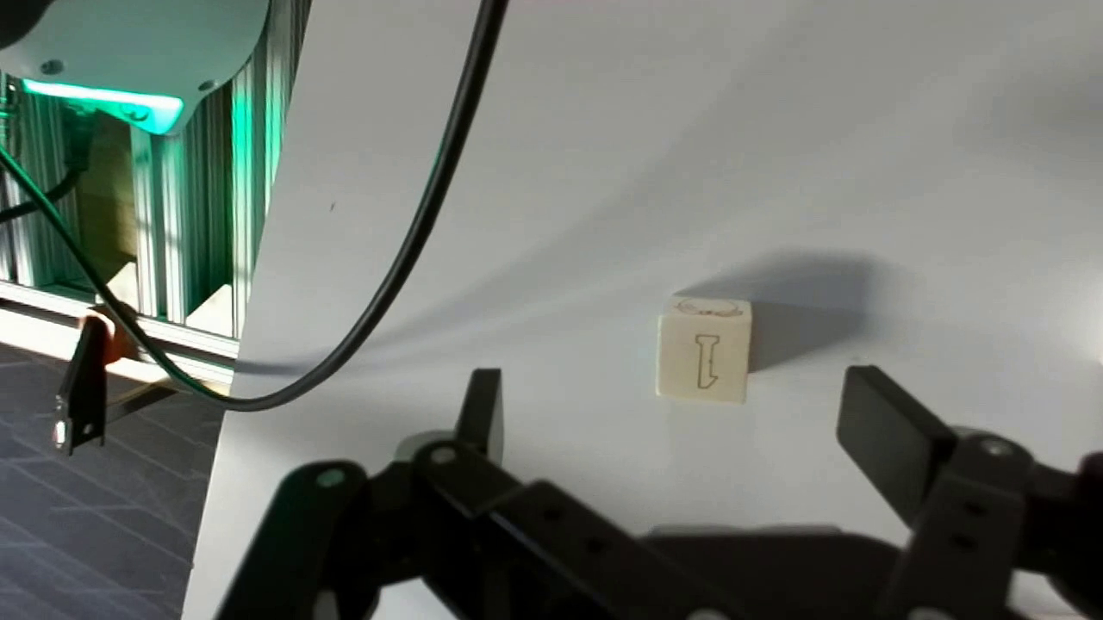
Quick one: is the frontmost cube under 6.6 cm wide?
Yes
i need the depth for the table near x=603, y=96
Tell me briefly.
23.0 cm from the camera.
Distance of the frontmost cube from the lens? Tell me briefly.
Approximately 21.4 cm.
